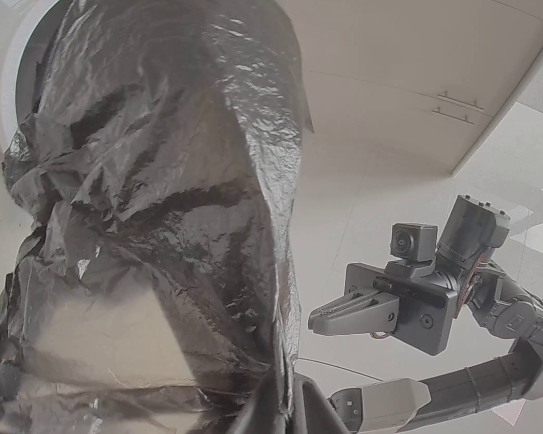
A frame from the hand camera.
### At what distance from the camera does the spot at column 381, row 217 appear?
1.076m or so.

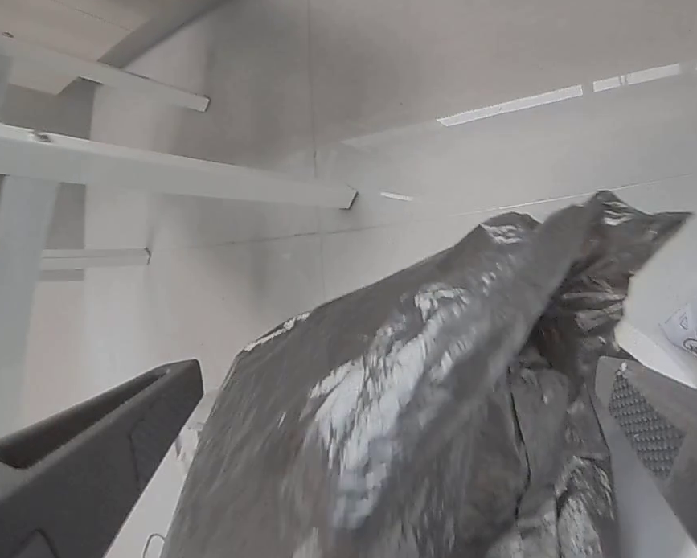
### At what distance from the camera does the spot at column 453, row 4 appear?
0.426m or so.

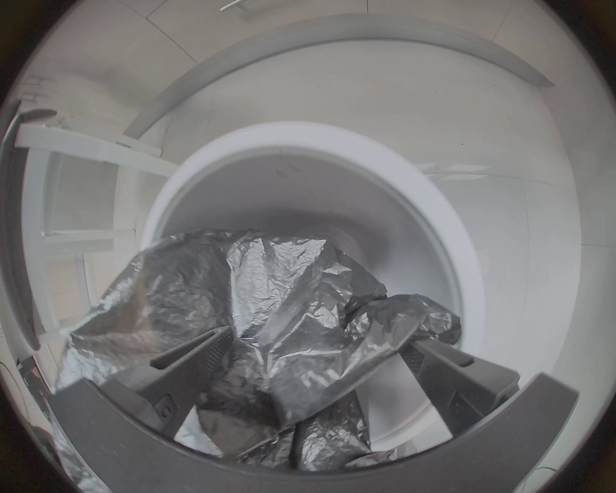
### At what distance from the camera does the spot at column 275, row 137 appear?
0.068m or so.

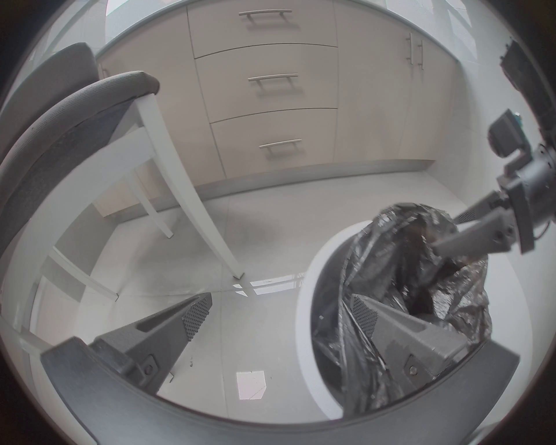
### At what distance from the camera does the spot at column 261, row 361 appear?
0.251m or so.

